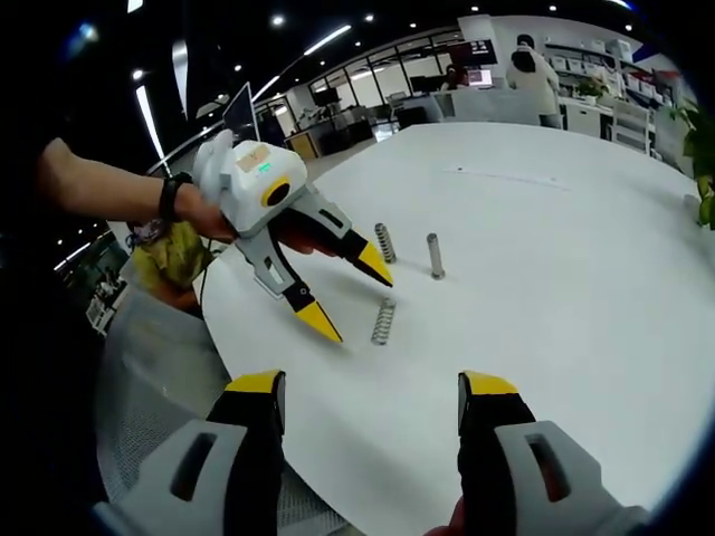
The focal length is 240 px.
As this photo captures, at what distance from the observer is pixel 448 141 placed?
2.232 feet

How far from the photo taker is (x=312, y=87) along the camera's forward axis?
15.409 ft

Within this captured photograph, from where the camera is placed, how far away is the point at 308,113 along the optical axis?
438.5 cm

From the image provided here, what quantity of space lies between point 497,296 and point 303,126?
5708 millimetres

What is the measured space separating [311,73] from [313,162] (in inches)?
114.53

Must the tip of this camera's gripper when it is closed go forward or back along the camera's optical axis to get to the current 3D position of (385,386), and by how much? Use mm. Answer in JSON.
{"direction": "forward", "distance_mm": 75}

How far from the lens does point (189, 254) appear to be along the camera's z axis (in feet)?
2.765

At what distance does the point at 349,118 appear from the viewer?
448.9cm

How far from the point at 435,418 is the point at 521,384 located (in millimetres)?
80

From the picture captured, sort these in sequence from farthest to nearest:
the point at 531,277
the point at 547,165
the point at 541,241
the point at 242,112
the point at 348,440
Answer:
the point at 242,112 > the point at 547,165 > the point at 541,241 > the point at 531,277 > the point at 348,440

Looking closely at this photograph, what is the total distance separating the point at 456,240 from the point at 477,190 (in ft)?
0.529

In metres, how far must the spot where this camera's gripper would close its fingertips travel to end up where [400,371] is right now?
0.092

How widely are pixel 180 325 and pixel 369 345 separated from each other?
1.250ft

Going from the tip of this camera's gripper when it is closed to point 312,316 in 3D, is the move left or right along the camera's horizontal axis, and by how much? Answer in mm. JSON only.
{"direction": "left", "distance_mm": 53}

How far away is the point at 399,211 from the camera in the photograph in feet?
1.370

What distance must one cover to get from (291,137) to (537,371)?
554.8 cm

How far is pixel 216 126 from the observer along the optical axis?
4.125 meters

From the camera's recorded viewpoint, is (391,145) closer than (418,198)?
No

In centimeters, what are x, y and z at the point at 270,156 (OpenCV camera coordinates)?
(-6.8, -8.2, 14.3)

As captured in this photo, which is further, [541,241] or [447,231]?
[447,231]

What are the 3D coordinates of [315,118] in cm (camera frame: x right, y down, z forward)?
(-116.1, -345.5, 440.6)

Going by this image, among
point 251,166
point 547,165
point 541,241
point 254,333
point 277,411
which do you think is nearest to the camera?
point 277,411

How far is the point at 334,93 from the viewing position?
13.091 feet

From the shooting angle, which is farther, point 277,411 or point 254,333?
point 254,333

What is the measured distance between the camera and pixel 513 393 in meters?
0.073

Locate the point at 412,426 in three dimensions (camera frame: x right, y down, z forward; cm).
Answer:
(3.8, 12.8, 16.6)

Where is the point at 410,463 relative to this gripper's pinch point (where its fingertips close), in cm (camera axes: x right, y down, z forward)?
(3.0, 9.1, 1.6)
